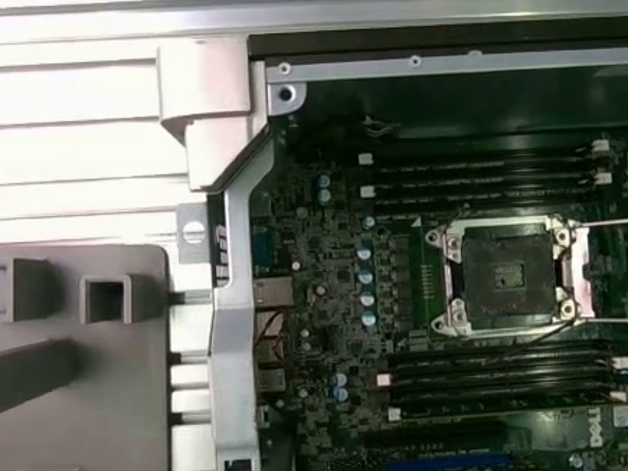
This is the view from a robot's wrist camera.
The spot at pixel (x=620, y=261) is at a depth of 36.3 cm.
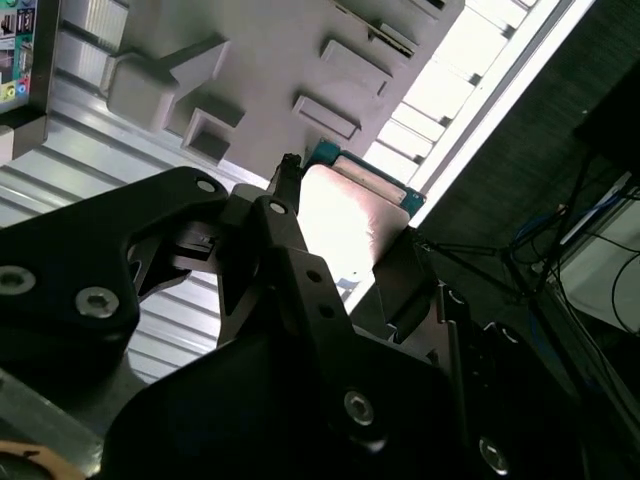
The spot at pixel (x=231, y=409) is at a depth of 6.1 cm.
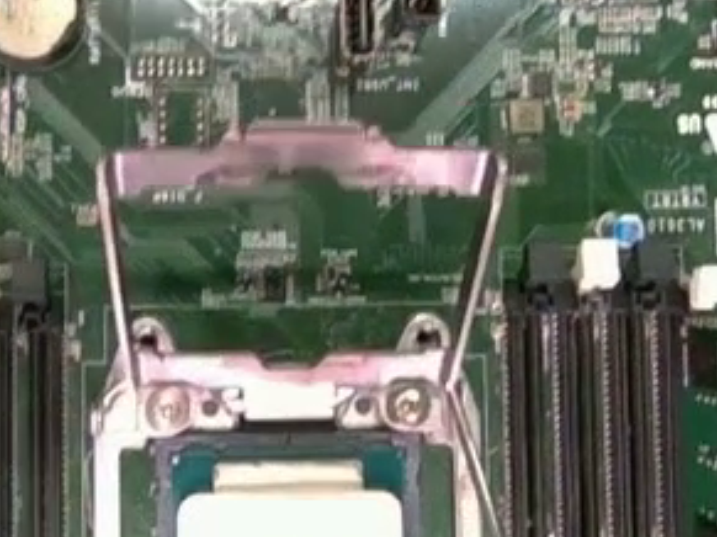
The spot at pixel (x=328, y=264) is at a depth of 19.7 cm.
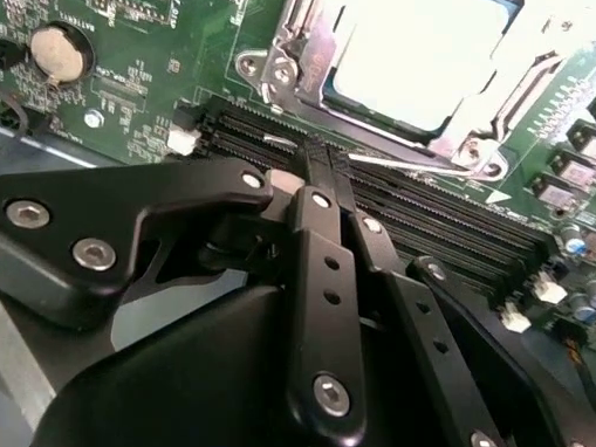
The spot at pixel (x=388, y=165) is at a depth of 17.2 cm.
